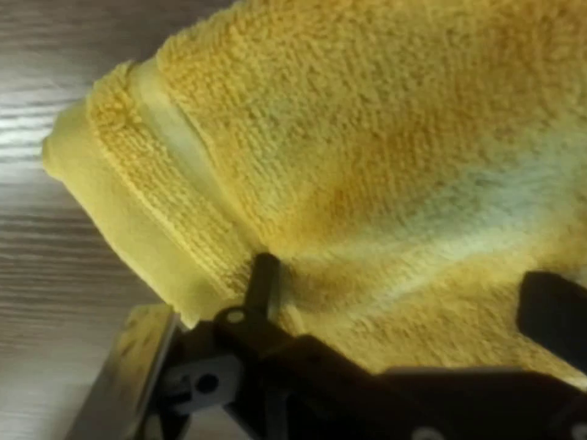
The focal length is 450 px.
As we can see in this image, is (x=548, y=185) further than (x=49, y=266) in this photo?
No

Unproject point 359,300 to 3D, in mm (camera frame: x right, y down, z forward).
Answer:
(22, 27, 147)

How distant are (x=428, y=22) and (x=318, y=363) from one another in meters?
0.09

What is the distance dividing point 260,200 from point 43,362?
0.17 metres

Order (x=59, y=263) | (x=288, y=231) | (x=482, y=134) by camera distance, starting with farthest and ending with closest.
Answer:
(x=59, y=263) > (x=288, y=231) > (x=482, y=134)

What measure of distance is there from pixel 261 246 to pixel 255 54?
0.195 ft

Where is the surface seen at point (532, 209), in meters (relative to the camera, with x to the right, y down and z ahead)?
(0.070, -0.003, 0.126)

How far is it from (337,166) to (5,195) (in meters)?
0.14

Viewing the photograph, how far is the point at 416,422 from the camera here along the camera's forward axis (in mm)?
71

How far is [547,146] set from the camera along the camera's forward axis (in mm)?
117

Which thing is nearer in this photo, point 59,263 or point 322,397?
point 322,397

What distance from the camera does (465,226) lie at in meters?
0.13

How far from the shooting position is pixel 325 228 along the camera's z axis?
13.8 centimetres

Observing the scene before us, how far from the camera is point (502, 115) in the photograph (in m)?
0.12

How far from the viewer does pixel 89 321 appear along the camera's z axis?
21.2 centimetres

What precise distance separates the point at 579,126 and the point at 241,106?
3.58 inches

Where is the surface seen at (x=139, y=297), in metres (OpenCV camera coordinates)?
(-0.065, 0.033, 0.196)

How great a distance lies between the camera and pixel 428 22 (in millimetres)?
111

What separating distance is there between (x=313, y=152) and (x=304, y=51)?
1.10 inches

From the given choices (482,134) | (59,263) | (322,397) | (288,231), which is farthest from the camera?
(59,263)

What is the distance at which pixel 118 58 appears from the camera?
0.15 metres

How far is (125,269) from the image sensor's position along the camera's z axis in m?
0.19
